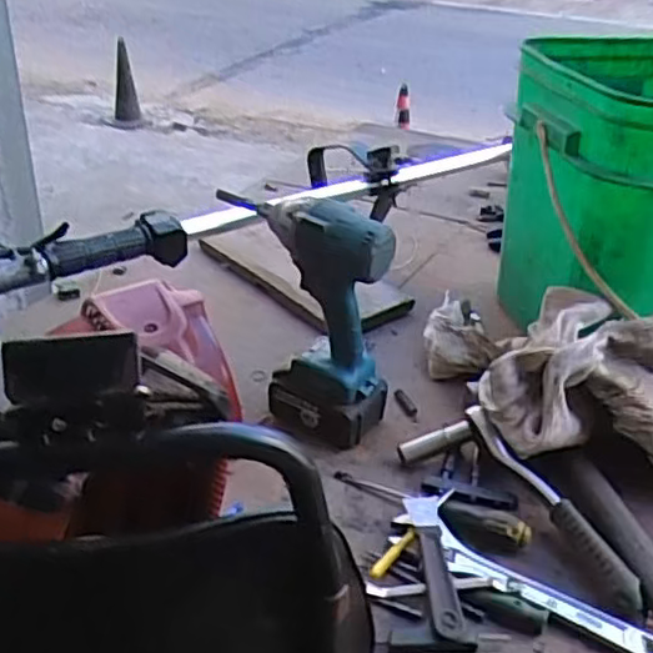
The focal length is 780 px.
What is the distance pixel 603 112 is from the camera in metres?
0.75

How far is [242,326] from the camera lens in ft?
3.28

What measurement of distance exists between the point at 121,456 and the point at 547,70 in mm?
735

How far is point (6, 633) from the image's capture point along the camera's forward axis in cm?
35.0

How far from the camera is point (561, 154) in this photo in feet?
2.70

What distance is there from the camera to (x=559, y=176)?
2.713 feet

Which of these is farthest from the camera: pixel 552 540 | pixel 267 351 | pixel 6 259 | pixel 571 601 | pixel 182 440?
pixel 267 351

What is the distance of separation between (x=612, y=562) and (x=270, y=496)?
0.31 meters

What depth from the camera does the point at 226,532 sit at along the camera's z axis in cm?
33.8

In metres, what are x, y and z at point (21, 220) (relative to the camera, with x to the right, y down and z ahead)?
(-0.596, -0.208, 1.533)

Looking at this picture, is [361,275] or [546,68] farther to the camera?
[546,68]

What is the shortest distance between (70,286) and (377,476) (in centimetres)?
55.4

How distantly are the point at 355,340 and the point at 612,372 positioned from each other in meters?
0.25

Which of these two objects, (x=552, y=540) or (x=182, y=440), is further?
(x=552, y=540)

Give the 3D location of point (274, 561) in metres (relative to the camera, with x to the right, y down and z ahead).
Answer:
(-0.023, 0.105, 0.351)

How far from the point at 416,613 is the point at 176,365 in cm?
40.0

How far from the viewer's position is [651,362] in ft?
2.45

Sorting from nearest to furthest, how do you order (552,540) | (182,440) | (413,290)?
1. (182,440)
2. (552,540)
3. (413,290)

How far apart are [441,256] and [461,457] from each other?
0.46m

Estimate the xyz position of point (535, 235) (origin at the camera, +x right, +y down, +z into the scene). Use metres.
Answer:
(0.249, -0.109, 0.918)

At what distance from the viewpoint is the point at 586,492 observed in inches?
28.23

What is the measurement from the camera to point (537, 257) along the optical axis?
3.008 ft

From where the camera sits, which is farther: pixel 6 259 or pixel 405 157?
pixel 405 157
